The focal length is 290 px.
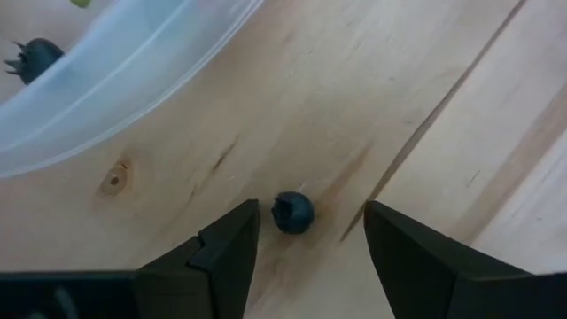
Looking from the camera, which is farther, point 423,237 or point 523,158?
point 523,158

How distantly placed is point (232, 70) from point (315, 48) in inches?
1.26

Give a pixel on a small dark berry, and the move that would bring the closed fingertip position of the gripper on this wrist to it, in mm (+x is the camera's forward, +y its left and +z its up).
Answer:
(292, 213), offset (-3, 8, 0)

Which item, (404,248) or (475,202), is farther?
(475,202)

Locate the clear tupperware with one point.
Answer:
[133, 79]

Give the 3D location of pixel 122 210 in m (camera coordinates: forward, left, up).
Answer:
(0.110, 0.063, -0.019)

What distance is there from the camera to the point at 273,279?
113 millimetres

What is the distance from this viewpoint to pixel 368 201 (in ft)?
0.364

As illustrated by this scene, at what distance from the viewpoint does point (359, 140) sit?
0.358 ft

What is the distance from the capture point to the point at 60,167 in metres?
0.110

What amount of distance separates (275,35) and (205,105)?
0.037 meters

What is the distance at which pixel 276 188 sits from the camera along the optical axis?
0.361 feet

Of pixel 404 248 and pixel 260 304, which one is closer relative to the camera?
pixel 404 248

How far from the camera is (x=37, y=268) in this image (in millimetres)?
111

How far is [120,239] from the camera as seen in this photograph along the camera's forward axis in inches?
4.38

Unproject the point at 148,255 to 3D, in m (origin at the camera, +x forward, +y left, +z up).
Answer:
(0.112, 0.054, -0.037)

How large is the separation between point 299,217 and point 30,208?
0.341 ft

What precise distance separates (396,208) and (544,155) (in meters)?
0.062

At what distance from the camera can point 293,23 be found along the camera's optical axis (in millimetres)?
105
